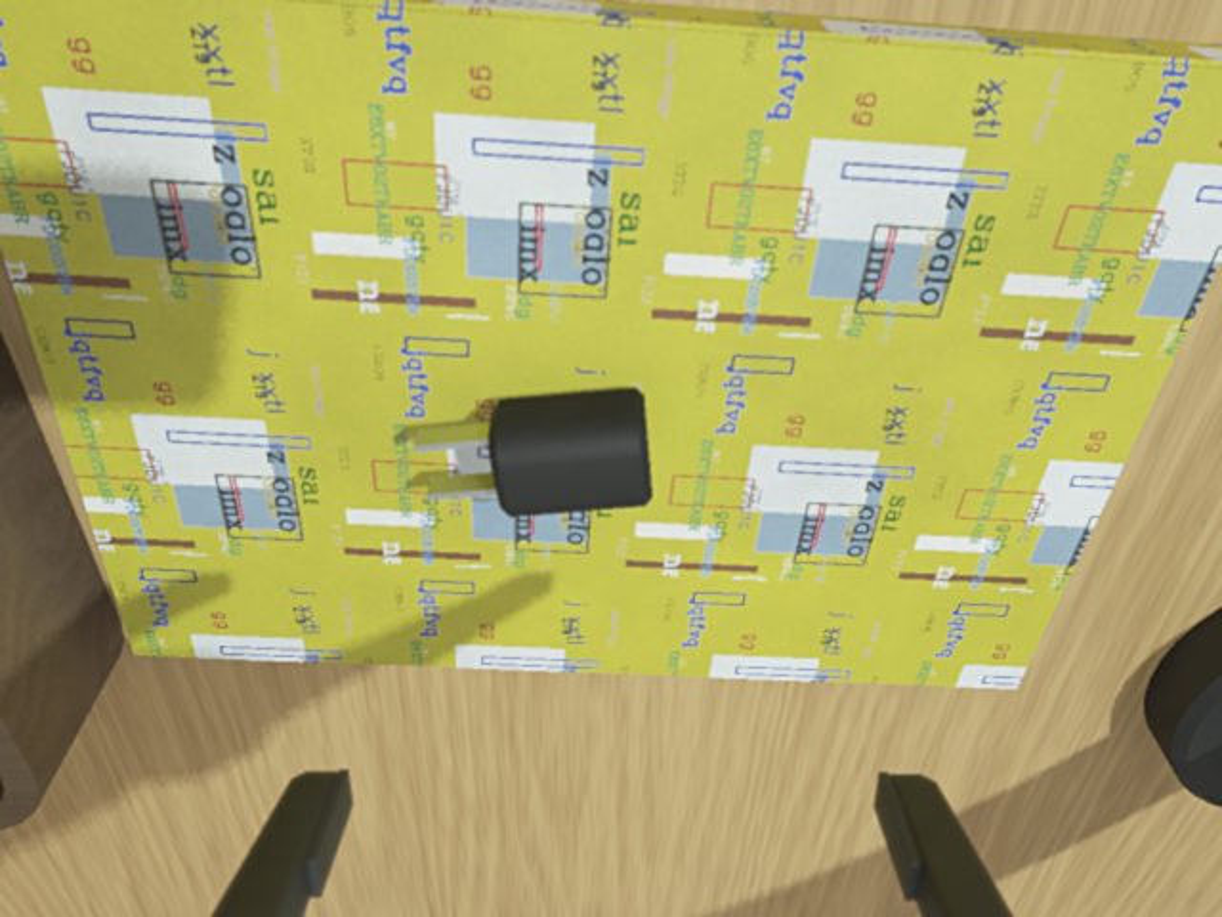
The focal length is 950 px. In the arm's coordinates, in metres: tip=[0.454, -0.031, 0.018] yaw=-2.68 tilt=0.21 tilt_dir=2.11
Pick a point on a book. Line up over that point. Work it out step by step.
Book: pixel (587, 218)
Spot straight below the gripper: (608, 449)
Gap right in the image ~ -0.004 m
Gap up in the image ~ 0.040 m
Image right, in the arm's axes = (cos(yaw), sin(yaw)) = (cos(-2.68), sin(-2.68)) = (-0.895, -0.445)
Image up, in the arm's axes = (-sin(yaw), cos(yaw)) = (0.445, -0.895)
Move = gap right * image right + gap up * image up = -0.004 * (-0.895, -0.445) + 0.040 * (0.445, -0.895) = (0.021, -0.034) m
New position = tip + move = (0.454, -0.031) + (0.021, -0.034) = (0.475, -0.065) m
Distance to move = sqrt(0.021**2 + (-0.034)**2) = 0.040 m
Lined up before moving (within 0.02 m)? 0.040 >= 0.02, so no
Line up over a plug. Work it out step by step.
Plug: pixel (554, 453)
Spot straight below the gripper: (608, 449)
Gap right in the image ~ -0.010 m
Gap up in the image ~ 0.000 m
Image right, in the arm's axes = (cos(yaw), sin(yaw)) = (cos(-2.68), sin(-2.68)) = (-0.895, -0.445)
Image up, in the arm's axes = (-sin(yaw), cos(yaw)) = (0.445, -0.895)
Move = gap right * image right + gap up * image up = -0.010 * (-0.895, -0.445) + 0.000 * (0.445, -0.895) = (0.009, 0.004) m
New position = tip + move = (0.454, -0.031) + (0.009, 0.004) = (0.463, -0.027) m
Distance to move = sqrt(0.009**2 + 0.004**2) = 0.010 m
Lined up before moving (within 0.02 m)? 0.010 < 0.02, so yes
